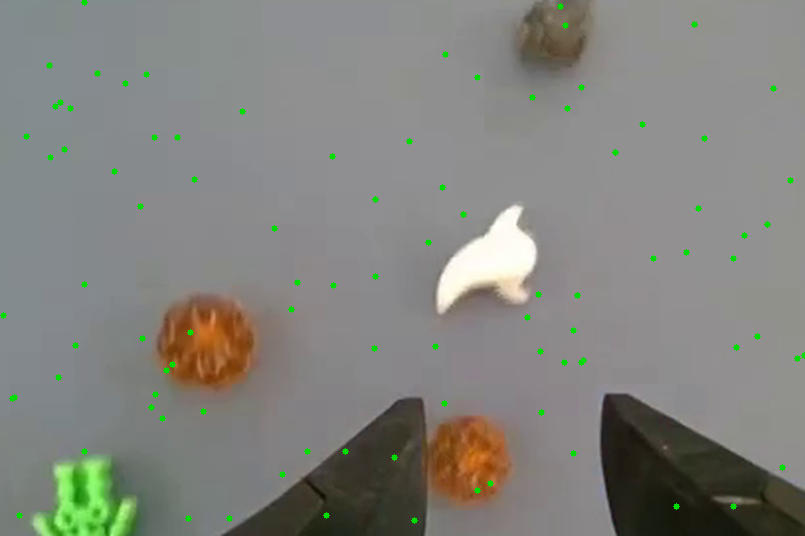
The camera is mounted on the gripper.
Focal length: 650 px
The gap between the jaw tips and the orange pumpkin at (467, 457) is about 6.2 centimeters.
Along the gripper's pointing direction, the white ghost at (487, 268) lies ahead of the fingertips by 7.9 centimeters.
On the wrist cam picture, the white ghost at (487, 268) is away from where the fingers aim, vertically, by 0.8 centimeters up.
